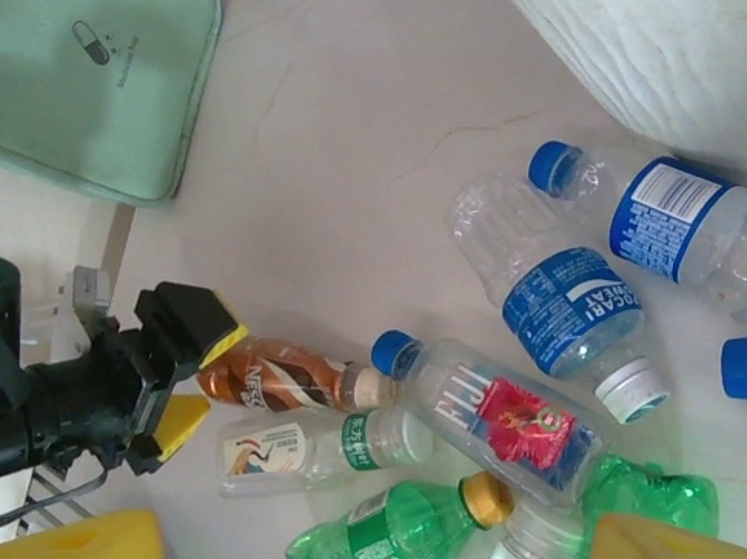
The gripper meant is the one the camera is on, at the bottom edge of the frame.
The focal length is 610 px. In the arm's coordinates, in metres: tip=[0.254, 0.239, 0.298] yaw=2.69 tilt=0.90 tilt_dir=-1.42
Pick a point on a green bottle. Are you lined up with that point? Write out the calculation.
Green bottle: pixel (396, 547)
Where the gripper would land, going straight down: (671, 496)
Gap right in the picture ≈ -0.145 m
Gap up in the picture ≈ -0.033 m
Picture right, in the arm's axes = (cos(yaw), sin(yaw)) = (cos(2.69), sin(2.69)) = (-0.900, 0.436)
Picture up, in the arm's axes = (-sin(yaw), cos(yaw)) = (-0.436, -0.900)
Move = gap right × picture right + gap up × picture up = -0.145 × (-0.900, 0.436) + (-0.033) × (-0.436, -0.900) = (0.145, -0.034) m
Target = tip + move = (0.254, 0.239) + (0.145, -0.034) = (0.399, 0.205) m
Distance to move = √(0.145² + (-0.034)²) = 0.149 m
Lined up (within 0.02 m)? 0.149 ≥ 0.02, so no
